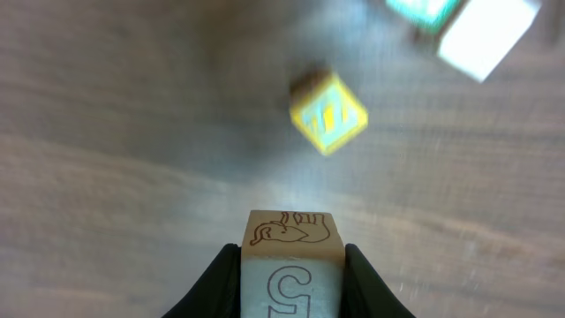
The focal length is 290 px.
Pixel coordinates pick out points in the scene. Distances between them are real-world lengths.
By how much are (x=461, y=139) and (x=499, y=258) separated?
0.126m

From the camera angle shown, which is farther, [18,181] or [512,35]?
[18,181]

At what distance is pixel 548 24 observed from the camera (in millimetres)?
148

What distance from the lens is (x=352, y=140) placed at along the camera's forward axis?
7.32 inches

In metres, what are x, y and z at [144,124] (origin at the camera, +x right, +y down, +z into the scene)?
(-0.090, -0.022, 0.186)

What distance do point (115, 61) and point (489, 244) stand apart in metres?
0.298

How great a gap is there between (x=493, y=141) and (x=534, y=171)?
4.2 cm

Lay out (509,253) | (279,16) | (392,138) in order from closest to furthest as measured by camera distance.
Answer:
(279,16) < (392,138) < (509,253)

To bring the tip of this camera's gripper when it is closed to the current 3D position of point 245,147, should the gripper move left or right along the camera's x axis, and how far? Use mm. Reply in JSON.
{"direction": "left", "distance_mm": 24}

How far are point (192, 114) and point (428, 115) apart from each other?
0.482 ft

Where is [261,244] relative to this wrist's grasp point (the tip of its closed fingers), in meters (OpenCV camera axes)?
(-0.006, -0.008, -0.009)

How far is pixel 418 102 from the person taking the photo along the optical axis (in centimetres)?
17.2

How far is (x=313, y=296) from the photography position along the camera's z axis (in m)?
0.086

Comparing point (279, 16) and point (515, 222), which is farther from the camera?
point (515, 222)

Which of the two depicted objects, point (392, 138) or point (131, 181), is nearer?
point (392, 138)

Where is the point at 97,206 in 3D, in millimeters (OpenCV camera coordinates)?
(-144, 36, 221)

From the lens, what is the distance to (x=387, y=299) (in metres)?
0.061

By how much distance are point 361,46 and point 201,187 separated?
14.1 centimetres

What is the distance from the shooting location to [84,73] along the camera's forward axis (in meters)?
0.170

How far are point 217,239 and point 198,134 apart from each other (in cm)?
9.5

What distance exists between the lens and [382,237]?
8.95 inches

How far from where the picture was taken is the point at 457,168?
19.3 cm

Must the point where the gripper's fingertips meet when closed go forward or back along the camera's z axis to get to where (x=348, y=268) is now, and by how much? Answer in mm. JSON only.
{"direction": "back", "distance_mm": 18}

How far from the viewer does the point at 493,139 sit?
182mm

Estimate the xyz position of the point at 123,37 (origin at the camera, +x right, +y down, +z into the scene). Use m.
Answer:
(-0.090, -0.068, 0.159)

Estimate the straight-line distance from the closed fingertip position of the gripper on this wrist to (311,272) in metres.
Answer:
0.015

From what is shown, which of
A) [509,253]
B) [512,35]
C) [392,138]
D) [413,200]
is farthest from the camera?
[509,253]
